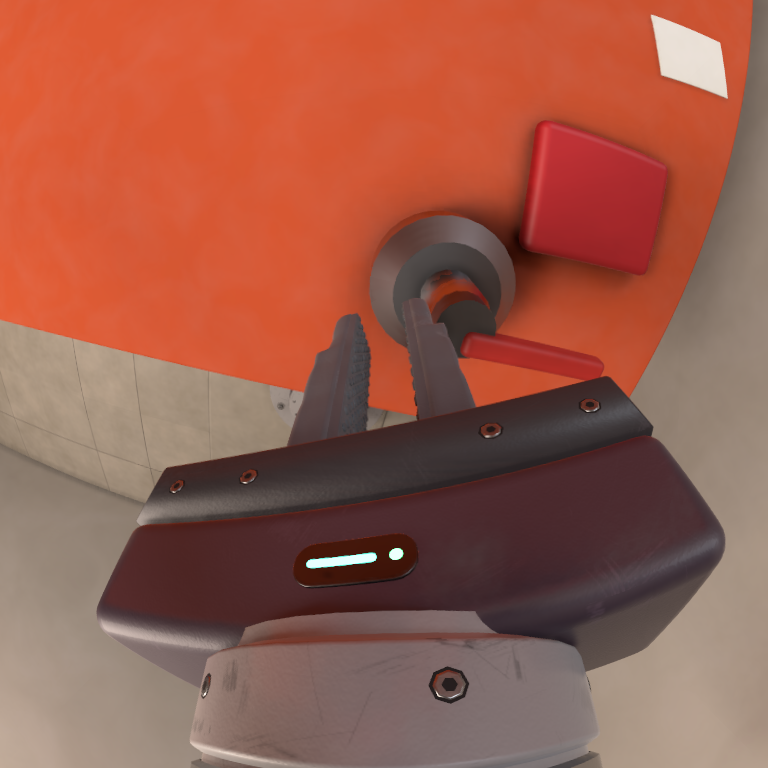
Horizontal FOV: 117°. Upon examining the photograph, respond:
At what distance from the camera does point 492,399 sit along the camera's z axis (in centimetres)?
33.1

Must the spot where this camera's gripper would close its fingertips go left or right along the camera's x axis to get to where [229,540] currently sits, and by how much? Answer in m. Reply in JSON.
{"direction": "left", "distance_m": 0.028}

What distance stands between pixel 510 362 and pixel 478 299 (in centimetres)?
3.7

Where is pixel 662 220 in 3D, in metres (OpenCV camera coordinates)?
(0.239, -0.140, 0.239)

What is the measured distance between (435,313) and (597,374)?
0.10 metres

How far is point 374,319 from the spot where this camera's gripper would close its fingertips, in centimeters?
10.9

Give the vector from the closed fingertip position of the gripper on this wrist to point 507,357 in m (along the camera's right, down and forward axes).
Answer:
(0.063, 0.014, 0.003)

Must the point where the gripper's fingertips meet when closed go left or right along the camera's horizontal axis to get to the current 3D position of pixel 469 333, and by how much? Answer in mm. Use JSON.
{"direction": "right", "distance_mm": 42}

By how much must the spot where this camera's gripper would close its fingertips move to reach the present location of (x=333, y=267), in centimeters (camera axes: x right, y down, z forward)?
(-3.8, -5.9, 8.4)

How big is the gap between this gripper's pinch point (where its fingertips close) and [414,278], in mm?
57

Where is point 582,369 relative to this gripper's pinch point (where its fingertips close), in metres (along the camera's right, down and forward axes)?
(0.110, 0.019, 0.007)

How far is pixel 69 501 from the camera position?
4.313 feet

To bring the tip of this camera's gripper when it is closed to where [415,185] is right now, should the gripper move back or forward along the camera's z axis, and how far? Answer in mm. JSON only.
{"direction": "forward", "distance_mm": 53}

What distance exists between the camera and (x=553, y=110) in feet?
0.66

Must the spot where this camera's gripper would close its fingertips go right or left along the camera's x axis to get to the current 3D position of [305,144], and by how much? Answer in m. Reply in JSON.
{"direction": "left", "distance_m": 0.055}

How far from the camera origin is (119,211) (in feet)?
0.76

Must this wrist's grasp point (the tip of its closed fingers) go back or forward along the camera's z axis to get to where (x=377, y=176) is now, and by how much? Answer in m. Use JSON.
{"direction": "forward", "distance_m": 0.050}

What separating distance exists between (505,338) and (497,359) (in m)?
0.01

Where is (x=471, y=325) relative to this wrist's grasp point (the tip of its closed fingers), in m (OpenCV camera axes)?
(0.043, -0.002, -0.002)

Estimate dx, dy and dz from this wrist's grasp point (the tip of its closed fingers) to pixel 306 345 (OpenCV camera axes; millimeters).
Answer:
(-64, -4, 117)
